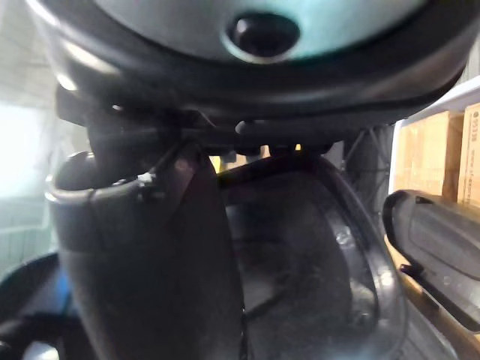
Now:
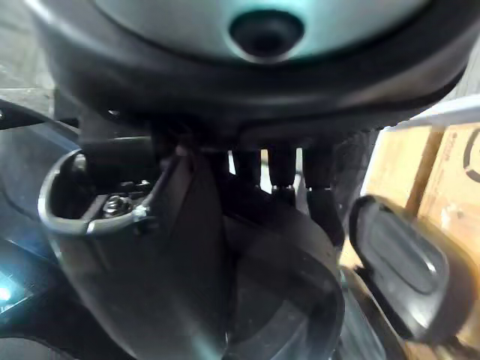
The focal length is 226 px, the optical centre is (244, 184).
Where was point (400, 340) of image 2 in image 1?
[469, 333]
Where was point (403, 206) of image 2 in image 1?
[440, 195]
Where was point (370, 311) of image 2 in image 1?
[430, 311]
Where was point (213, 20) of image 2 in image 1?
moved
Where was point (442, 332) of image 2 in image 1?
out of view
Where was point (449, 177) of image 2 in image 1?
out of view
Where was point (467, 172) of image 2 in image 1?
out of view
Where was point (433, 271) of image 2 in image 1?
out of view
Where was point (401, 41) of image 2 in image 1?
on the gripper
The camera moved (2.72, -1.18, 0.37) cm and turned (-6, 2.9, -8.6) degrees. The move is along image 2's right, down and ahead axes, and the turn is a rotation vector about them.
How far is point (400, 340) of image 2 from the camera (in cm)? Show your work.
In image 1: (469, 333)
Lens distortion: too large to triangulate
Depth ≈ 31.4 cm
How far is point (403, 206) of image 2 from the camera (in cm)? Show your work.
In image 1: (440, 195)
Lens distortion: small
Corrected for the turn = (440, 195) rotated by (6, -2.9, 8.6) degrees = (418, 198)
Disparity in x = 418 - 403 = 15 px
Pixels from centre = 418 - 244 = 174 px
Depth = (focal length · move right - pixels from centre · move ahead) / disparity = (226 · 2.72 - 174 · 0.37) / 15 = (614.72 - 64.38) / 15 = 550.34 / 15 = 36.7 cm
